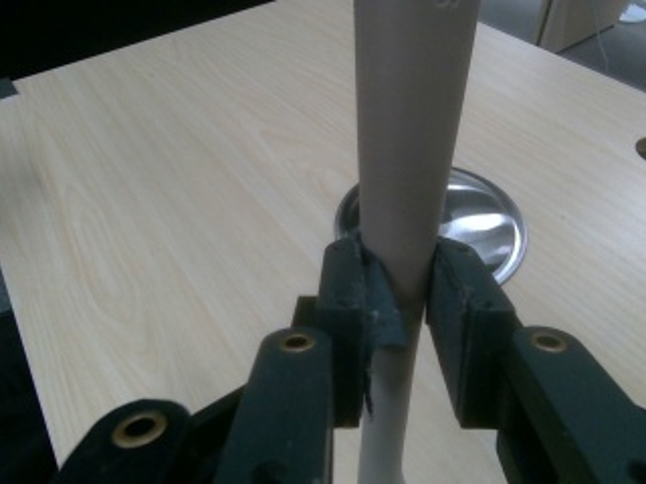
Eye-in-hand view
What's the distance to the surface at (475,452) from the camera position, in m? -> 0.235
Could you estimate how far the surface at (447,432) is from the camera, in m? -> 0.243
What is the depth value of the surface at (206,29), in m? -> 0.600
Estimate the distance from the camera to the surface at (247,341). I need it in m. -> 0.291
